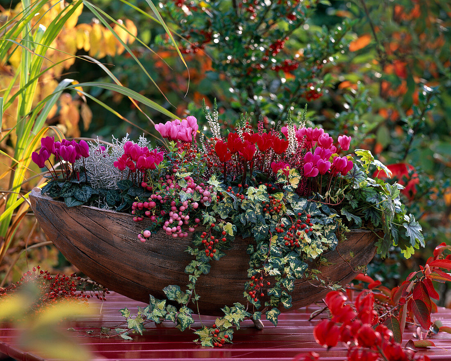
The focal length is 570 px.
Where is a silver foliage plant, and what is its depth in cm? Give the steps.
Position in the image: (106, 161)
Endpoints: (89, 181), (142, 135)
Span in pixels = sqrt((142 - 89)**2 + (181 - 135)**2) = 70 px
Real span ~ 11.7 cm
Depth = focal length * real span / span in pixels = 570 * 11.7 / 70 = 95.3 cm
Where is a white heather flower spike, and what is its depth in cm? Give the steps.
Position in the image: (291, 134)
Endpoints: (288, 110), (293, 153)
Span in pixels = sqrt((293 - 288)**2 + (153 - 110)**2) = 43 px
Real span ~ 7.5 cm
Depth = focal length * real span / span in pixels = 570 * 7.5 / 43 = 99.4 cm
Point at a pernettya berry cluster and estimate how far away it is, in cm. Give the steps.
Position in the image: (172, 207)
Endpoints: (135, 221), (212, 186)
Span in pixels = sqrt((212 - 135)**2 + (221 - 186)**2) = 85 px
Real span ~ 12.9 cm
Depth = focal length * real span / span in pixels = 570 * 12.9 / 85 = 86.5 cm
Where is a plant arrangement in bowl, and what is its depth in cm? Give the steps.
Position in the image: (220, 217)
Endpoints: (36, 215), (417, 223)
Span in pixels = sqrt((417 - 36)**2 + (223 - 215)**2) = 381 px
Real span ~ 60.3 cm
Depth = focal length * real span / span in pixels = 570 * 60.3 / 381 = 90.2 cm
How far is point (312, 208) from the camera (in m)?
0.911
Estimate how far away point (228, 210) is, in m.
0.885
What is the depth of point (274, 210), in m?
0.901
